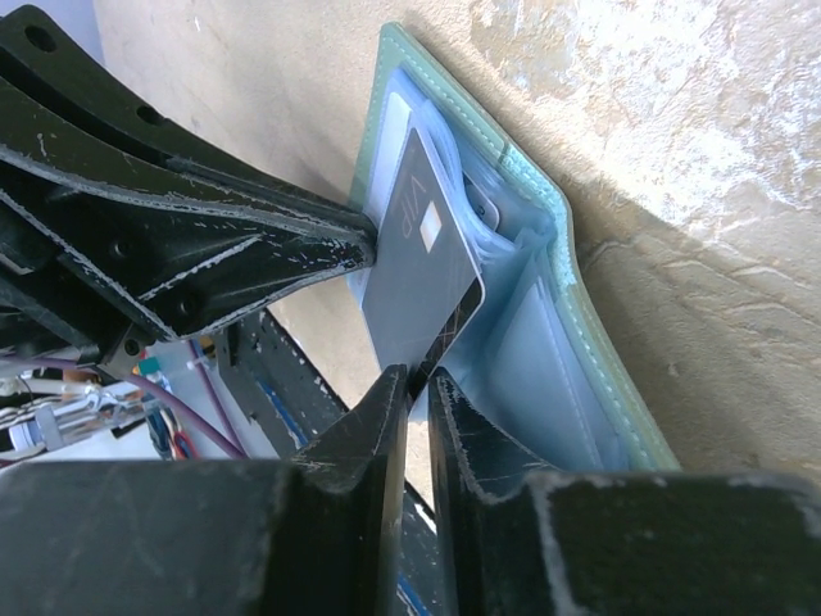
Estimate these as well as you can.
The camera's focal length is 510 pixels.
Want the card holder at <534, 359> closer to the image centre? Push it from which side, left or right? Return JSON.
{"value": "right"}
For someone looking through this camera's viewfinder, is the card holder at <534, 359> on their left or right? Return JSON.
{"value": "right"}
